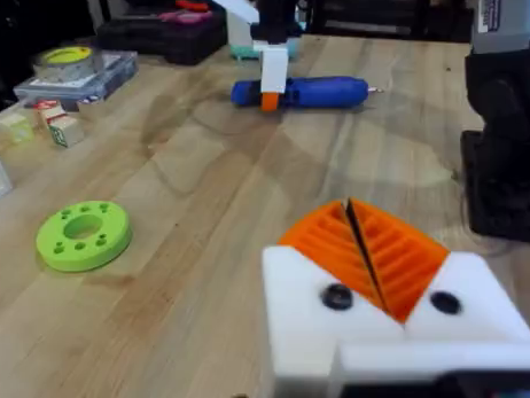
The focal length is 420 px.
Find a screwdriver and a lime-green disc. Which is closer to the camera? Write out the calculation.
Screwdriver: pixel (319, 92), depth ~ 61.1 cm
Lime-green disc: pixel (84, 235), depth ~ 42.7 cm
Comparison: 42.7 < 61.1
Closer: lime-green disc
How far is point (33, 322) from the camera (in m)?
0.348
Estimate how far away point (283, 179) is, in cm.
49.5
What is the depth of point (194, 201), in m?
0.469
